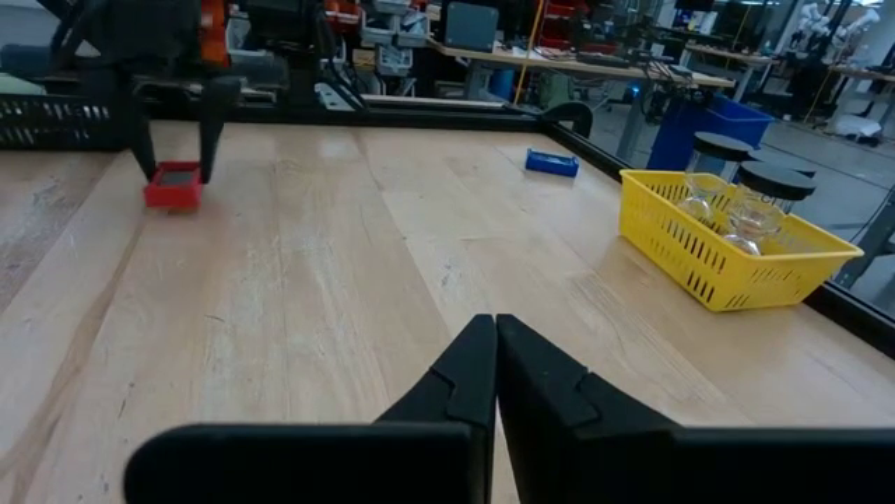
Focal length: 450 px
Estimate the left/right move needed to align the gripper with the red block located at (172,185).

About 22.7 centimetres to the left.

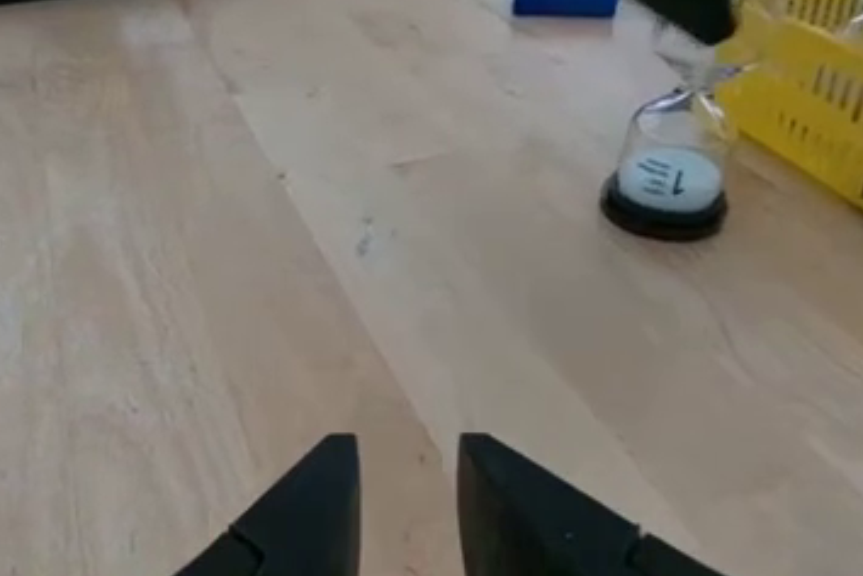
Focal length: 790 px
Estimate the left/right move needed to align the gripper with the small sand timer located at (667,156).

About 10.9 centimetres to the right.

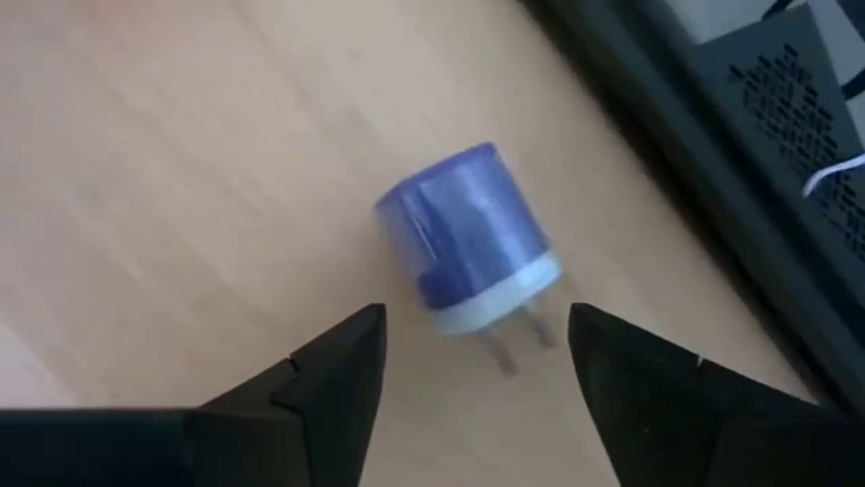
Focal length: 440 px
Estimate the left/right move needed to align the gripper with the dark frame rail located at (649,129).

About 4.8 centimetres to the right.

